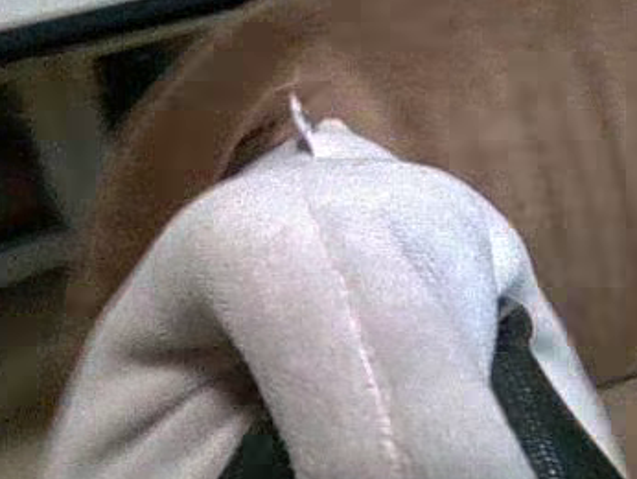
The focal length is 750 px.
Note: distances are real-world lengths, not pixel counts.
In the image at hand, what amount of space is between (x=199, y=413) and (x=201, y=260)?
32 millimetres

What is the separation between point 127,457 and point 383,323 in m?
0.060

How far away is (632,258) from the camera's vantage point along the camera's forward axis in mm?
598

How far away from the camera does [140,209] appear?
0.453 metres

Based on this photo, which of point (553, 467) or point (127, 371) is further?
point (127, 371)

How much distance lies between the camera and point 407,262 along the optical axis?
0.070 metres

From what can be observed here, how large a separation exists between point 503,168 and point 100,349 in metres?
0.484

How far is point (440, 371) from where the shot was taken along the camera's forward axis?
2.46 inches

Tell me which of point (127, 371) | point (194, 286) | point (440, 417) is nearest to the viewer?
point (440, 417)

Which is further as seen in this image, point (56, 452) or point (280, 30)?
point (280, 30)

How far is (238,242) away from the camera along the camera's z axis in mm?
74

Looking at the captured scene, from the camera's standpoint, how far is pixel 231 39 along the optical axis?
546 millimetres

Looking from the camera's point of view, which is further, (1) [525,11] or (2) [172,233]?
(1) [525,11]

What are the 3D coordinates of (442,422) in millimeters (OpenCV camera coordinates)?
(10, 15, 60)

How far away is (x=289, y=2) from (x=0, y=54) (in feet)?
0.701

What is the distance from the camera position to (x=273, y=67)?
20.52 inches

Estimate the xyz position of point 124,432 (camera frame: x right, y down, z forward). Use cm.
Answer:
(-2.8, 2.8, 11.0)

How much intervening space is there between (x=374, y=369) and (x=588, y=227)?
1.843 feet

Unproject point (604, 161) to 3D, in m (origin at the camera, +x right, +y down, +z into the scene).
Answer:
(0.224, -0.061, 0.583)

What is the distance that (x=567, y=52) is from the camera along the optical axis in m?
0.579

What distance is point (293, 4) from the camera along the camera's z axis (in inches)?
22.13

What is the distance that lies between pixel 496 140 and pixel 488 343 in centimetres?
50.9

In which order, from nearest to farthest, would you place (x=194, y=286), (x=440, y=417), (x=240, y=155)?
(x=440, y=417) < (x=194, y=286) < (x=240, y=155)
